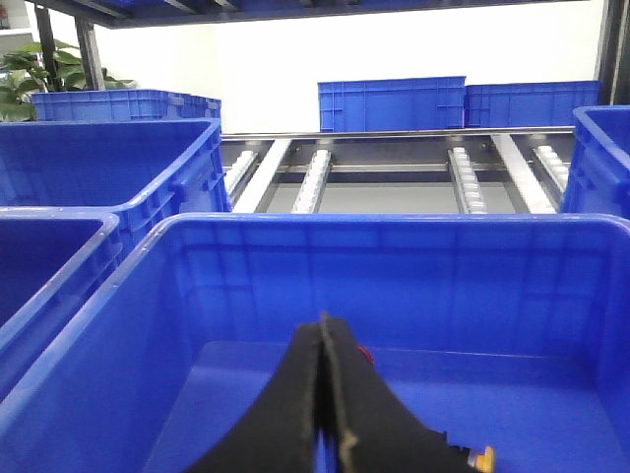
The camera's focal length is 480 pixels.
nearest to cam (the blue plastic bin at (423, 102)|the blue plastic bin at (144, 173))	the blue plastic bin at (144, 173)
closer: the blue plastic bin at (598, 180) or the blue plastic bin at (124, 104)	the blue plastic bin at (598, 180)
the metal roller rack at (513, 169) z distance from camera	90.7 centimetres
